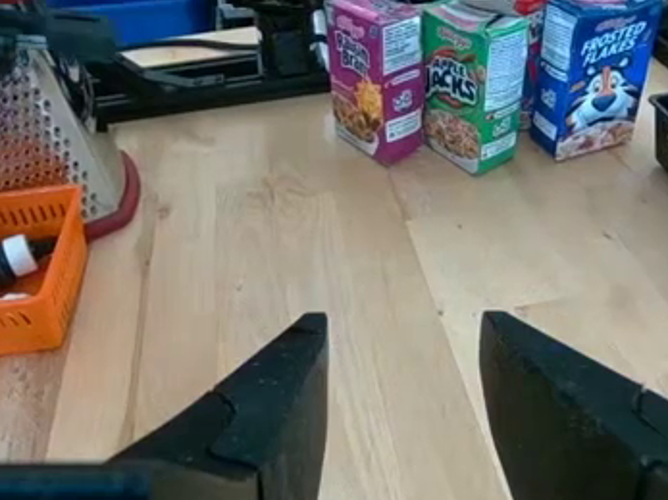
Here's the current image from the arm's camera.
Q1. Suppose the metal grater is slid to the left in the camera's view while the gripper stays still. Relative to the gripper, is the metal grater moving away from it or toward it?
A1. Away from it.

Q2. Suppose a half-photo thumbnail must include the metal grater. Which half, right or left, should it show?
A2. Left.

